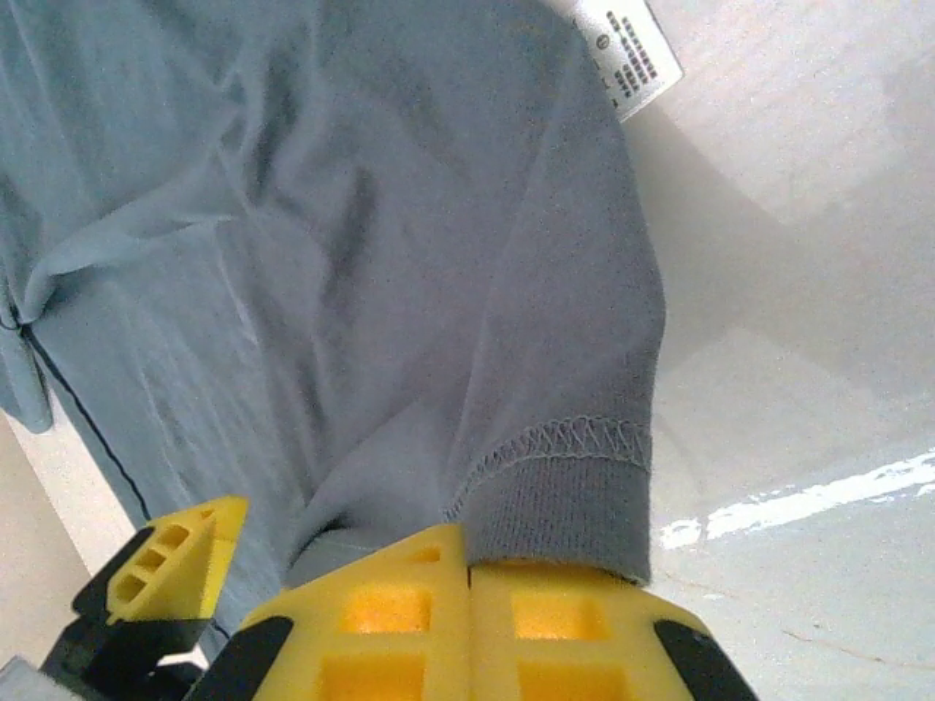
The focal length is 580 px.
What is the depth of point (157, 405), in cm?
36.7
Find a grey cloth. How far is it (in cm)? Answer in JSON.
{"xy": [329, 273], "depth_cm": 21.1}
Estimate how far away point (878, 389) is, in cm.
12.3
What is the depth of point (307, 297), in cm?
22.8
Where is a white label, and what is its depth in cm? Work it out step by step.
Location: (637, 64)
Edges: (596, 64), (659, 30)
Apparent size = √((659 - 596)² + (64 - 30)²) = 72 px
Actual size ≈ 1.5 cm
Distance = focal length · actual size / apparent size = 580 · 1.5 / 72 = 12.1 cm
